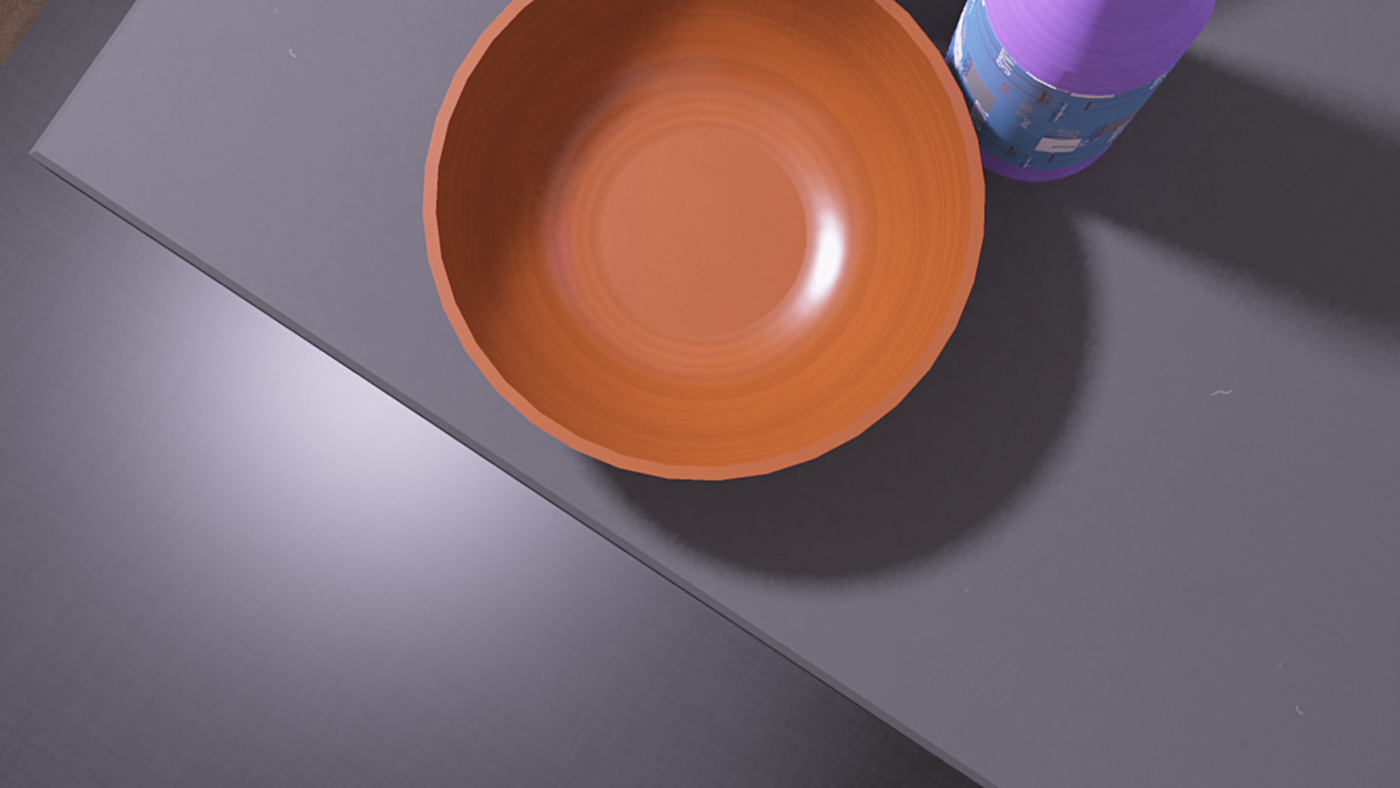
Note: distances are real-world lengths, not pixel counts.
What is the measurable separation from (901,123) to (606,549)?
0.78 m

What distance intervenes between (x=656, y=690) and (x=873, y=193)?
0.77 meters

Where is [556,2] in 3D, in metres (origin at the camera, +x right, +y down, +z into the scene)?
(-0.034, -0.093, 0.555)

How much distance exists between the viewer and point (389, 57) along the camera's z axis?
0.59 meters

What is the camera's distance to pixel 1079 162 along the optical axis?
1.887 feet

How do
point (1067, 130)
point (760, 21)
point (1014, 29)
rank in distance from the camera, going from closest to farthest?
point (1014, 29), point (1067, 130), point (760, 21)

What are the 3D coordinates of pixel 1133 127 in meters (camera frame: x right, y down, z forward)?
(0.110, -0.068, 0.593)

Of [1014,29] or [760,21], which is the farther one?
[760,21]

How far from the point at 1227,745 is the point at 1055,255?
0.423 feet

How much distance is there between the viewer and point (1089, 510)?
582 mm

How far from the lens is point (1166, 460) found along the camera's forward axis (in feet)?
1.91

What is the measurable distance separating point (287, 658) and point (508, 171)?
0.80m

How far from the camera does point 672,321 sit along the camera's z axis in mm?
583

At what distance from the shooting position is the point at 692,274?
58.4cm

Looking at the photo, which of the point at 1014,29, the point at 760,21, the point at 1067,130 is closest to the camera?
the point at 1014,29

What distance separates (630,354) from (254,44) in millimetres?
126

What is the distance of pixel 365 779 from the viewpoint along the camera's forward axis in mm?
1309

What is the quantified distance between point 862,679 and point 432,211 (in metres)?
0.16

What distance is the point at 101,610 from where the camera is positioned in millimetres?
1320

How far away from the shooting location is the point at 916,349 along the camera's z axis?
54.6cm

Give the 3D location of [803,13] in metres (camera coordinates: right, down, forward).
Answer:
(0.025, -0.093, 0.567)

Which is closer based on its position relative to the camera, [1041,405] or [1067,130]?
[1067,130]

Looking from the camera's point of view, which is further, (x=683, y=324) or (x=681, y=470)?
(x=683, y=324)
